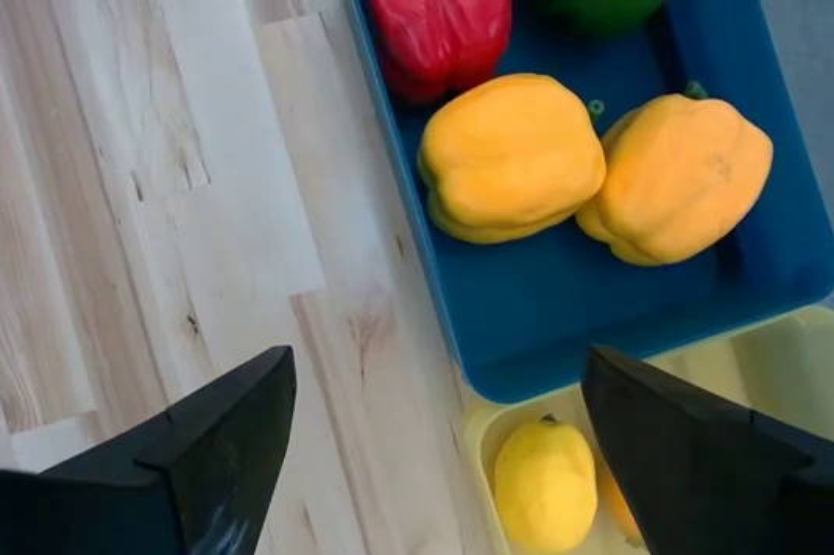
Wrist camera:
With pixel rows counted downward from the top edge, which has the larger row number, the red pepper @ column 443, row 36 or the lemon @ column 544, row 468?
the lemon

Taking max over x of the image's centre point and the yellow tray @ column 783, row 367, which would be picked, the centre or the object?
the object

